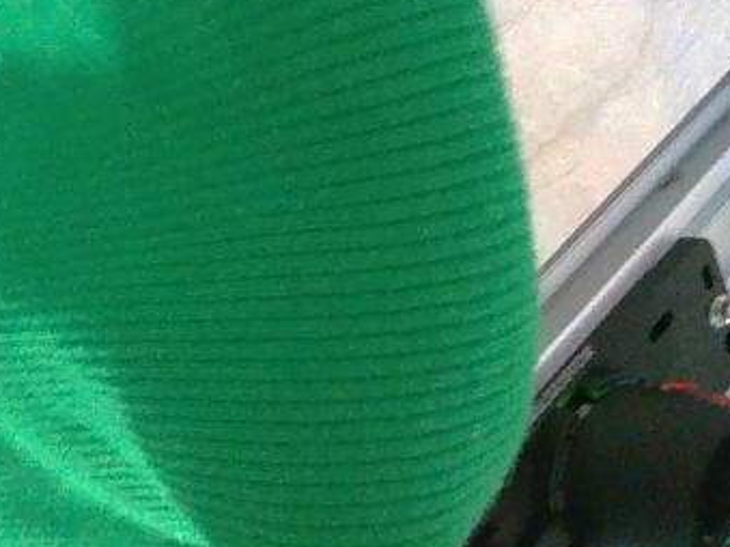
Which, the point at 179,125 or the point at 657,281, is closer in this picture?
the point at 179,125

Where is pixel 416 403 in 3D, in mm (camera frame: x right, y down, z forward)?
(5, 12, 75)

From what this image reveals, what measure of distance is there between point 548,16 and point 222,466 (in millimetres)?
242

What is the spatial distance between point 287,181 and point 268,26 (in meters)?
0.013

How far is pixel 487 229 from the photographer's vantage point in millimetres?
72

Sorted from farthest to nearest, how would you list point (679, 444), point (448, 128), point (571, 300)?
point (571, 300) → point (679, 444) → point (448, 128)

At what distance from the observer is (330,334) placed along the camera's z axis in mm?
76

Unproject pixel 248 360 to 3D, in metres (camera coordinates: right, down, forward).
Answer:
(-0.011, 0.009, 0.082)

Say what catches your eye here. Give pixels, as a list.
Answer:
- green cloth [108,169]

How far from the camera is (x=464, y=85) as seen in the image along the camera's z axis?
7.0 centimetres

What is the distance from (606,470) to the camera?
27.3cm

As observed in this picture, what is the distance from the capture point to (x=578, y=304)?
310mm

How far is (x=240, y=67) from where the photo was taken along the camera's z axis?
3.03 inches

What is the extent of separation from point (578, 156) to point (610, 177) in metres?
0.020

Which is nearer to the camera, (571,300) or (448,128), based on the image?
(448,128)

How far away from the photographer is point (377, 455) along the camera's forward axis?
0.076m

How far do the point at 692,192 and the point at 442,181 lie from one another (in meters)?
0.304

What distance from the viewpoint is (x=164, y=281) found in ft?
0.293
